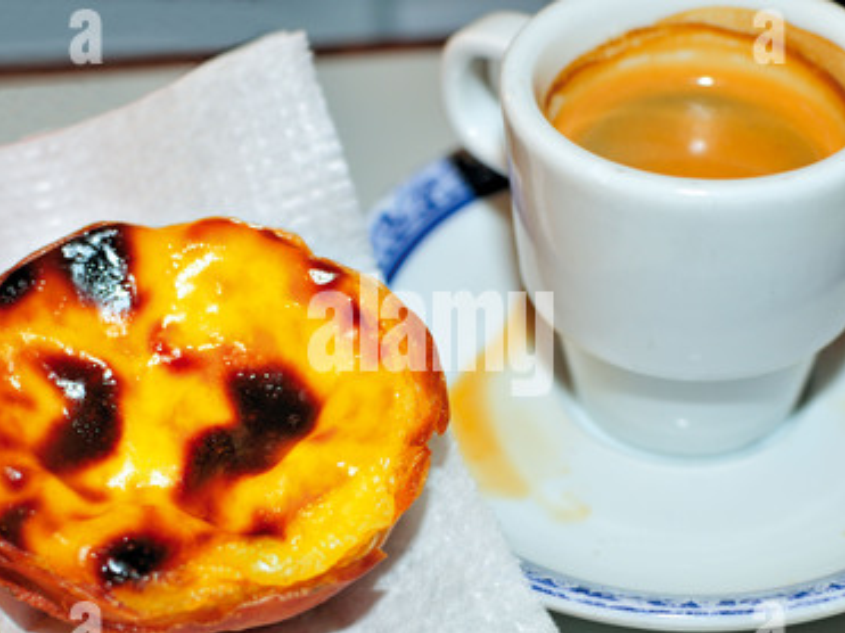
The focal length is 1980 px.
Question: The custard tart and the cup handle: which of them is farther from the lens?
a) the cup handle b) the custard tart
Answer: a

